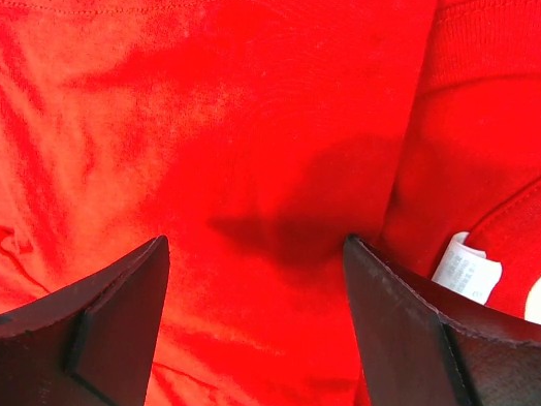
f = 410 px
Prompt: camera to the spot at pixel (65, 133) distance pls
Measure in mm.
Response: 166 millimeters

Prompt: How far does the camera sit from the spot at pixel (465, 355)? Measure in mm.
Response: 64 millimeters

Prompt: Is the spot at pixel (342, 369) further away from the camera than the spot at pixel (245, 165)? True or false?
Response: True

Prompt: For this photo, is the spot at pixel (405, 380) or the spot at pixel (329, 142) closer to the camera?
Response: The spot at pixel (405, 380)

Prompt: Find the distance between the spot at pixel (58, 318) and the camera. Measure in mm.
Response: 74 millimeters

